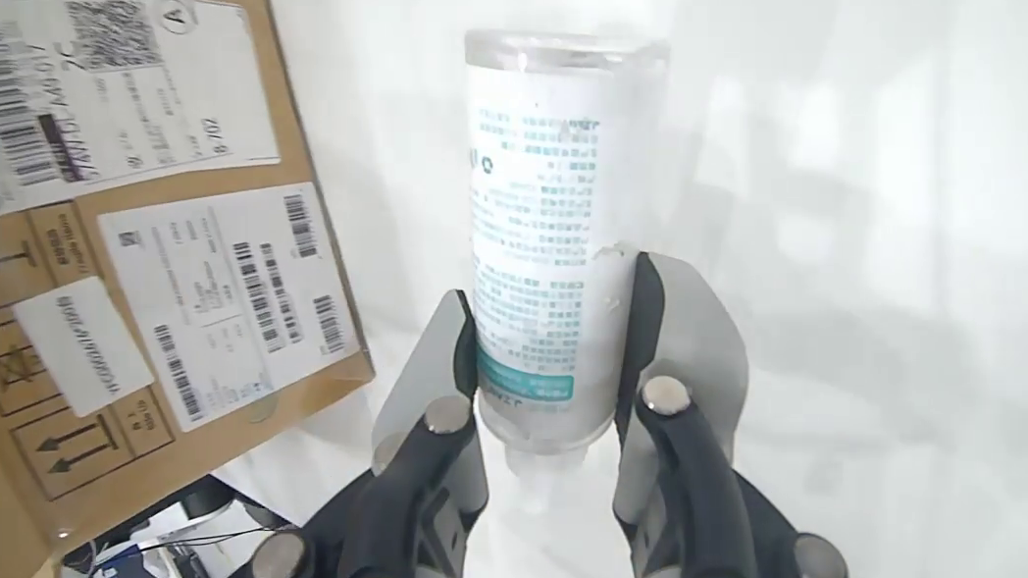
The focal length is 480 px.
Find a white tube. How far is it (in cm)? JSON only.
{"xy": [563, 112], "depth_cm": 7.9}
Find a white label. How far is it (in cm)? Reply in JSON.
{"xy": [231, 285], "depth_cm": 23.9}
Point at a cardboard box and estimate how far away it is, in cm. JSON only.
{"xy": [44, 479], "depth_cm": 18.2}
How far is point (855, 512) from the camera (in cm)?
15.7
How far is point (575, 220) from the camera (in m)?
0.087
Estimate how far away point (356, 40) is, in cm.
21.5
